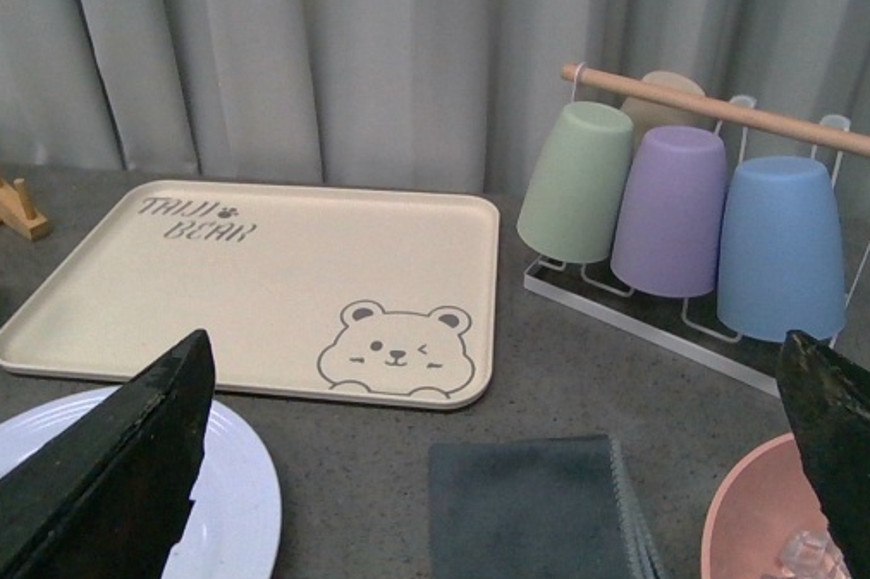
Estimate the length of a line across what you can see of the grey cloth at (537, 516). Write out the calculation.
True size ≈ 11.9 cm
Opposite edges: (430, 516), (642, 516)
Size in pixels = 642 - 430 = 212 px
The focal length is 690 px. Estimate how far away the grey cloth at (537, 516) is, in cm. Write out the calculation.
Depth = focal length * true size / size in pixels = 690 * 11.9 / 212 = 38.7 cm
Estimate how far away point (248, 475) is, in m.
0.389
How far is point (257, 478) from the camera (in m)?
0.386
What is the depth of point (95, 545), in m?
0.070
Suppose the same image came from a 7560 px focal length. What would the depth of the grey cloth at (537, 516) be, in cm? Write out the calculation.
Depth = focal length * true size / size in pixels = 7560 * 11.9 / 212 = 424.4 cm
